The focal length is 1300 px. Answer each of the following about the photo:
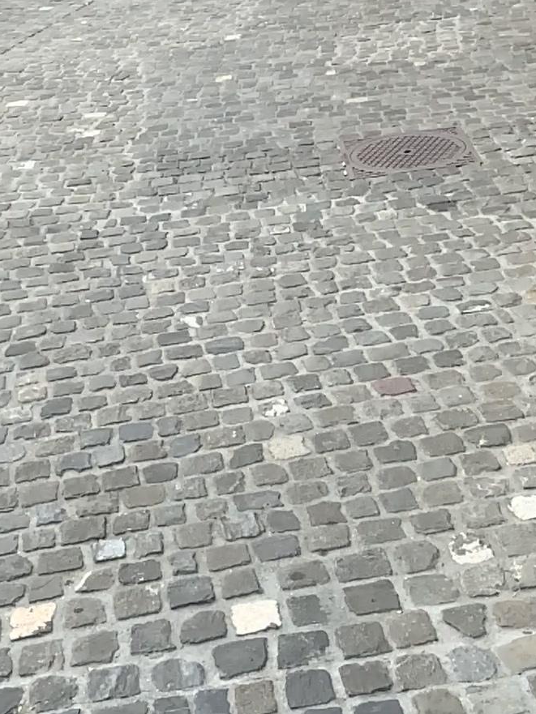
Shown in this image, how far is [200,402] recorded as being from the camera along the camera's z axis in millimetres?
3427

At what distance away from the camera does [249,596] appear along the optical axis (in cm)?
263

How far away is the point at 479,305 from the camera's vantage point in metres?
3.79

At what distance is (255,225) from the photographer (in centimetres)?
458

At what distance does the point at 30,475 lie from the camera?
125 inches

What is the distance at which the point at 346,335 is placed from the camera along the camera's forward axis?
369cm

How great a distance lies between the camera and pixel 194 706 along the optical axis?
235cm

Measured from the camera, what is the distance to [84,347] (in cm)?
382

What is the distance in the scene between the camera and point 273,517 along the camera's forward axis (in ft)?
9.45
